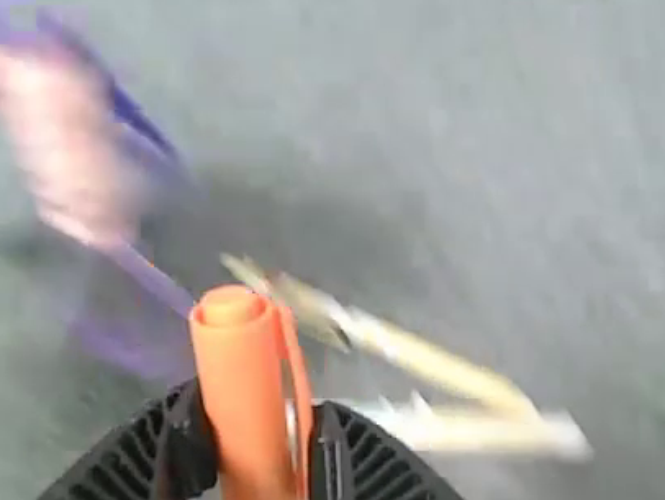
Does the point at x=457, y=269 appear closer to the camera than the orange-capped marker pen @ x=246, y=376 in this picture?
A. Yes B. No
B
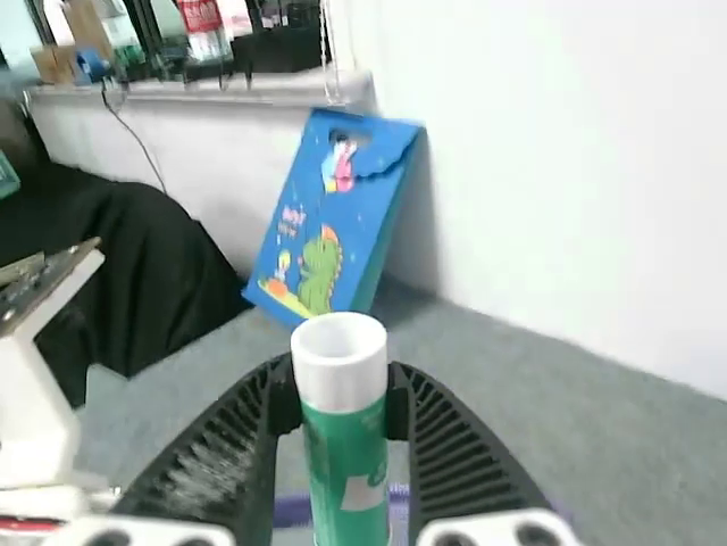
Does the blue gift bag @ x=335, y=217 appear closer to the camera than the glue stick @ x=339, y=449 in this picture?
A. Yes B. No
B
